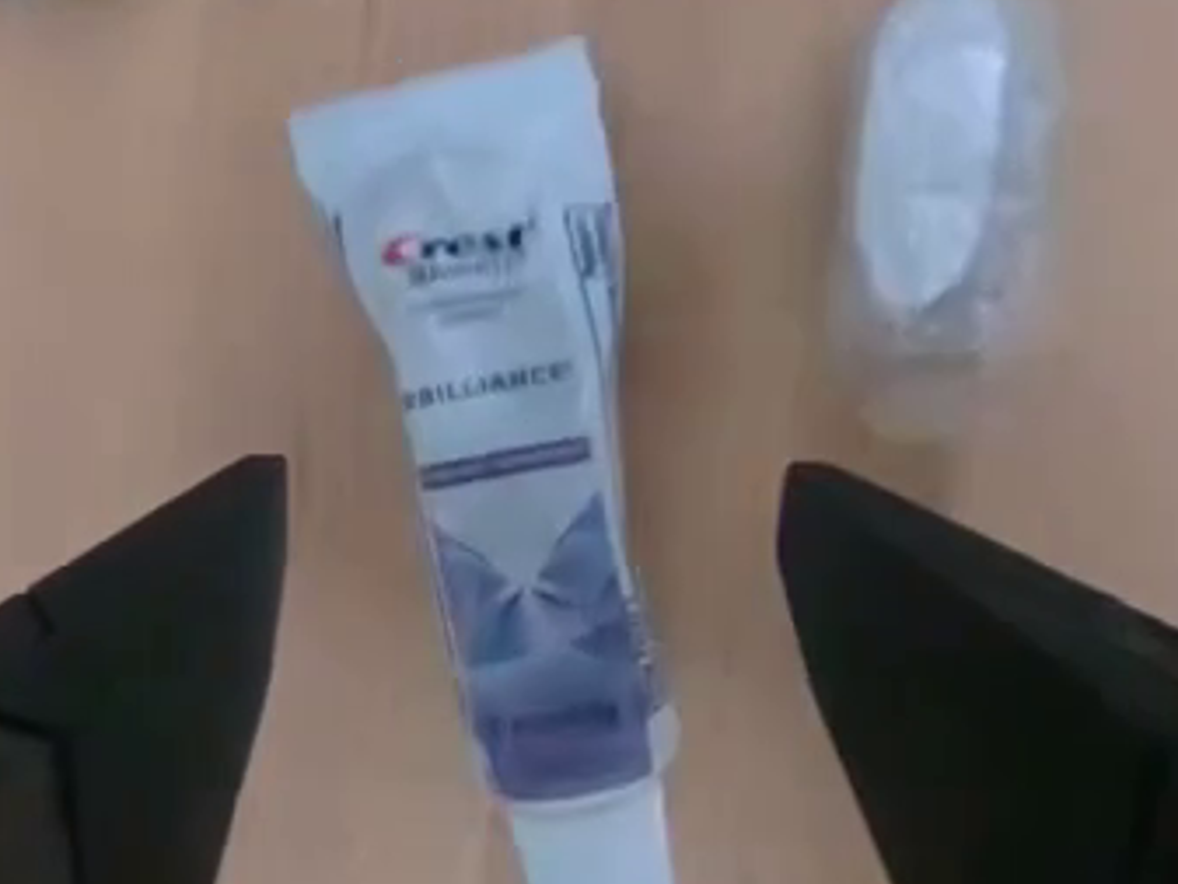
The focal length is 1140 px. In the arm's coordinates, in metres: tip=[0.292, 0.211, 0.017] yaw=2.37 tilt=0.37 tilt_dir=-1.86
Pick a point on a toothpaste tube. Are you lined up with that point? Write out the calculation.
Toothpaste tube: pixel (505, 501)
Spot straight below the gripper: (563, 487)
Offset right in the picture ~ -0.006 m
Offset up in the picture ~ -0.001 m
Picture right, in the arm's axes = (cos(yaw), sin(yaw)) = (cos(2.37), sin(2.37)) = (-0.717, 0.697)
Picture up, in the arm's axes = (-sin(yaw), cos(yaw)) = (-0.697, -0.717)
Move = offset right * picture right + offset up * picture up = -0.006 * (-0.717, 0.697) + (-0.001) * (-0.697, -0.717) = (0.005, -0.003) m
New position = tip + move = (0.292, 0.211) + (0.005, -0.003) = (0.297, 0.208) m
Distance to move = sqrt(0.005**2 + (-0.003)**2) = 0.006 m
Lined up (within 0.02 m)? 0.006 < 0.02, so yes
